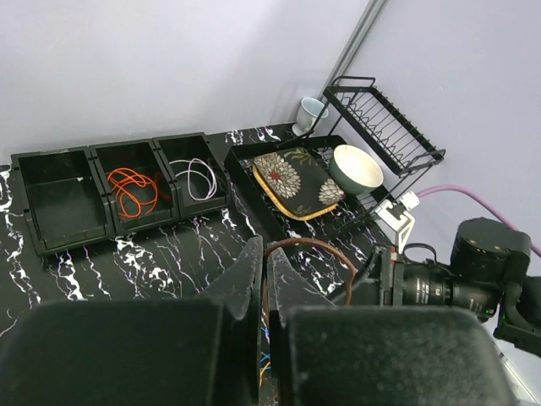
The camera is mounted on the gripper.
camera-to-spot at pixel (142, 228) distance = 618 mm.
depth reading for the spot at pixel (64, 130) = 633 mm.
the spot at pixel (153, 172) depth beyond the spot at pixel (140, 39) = 139 mm.
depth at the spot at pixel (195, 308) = 34 mm.
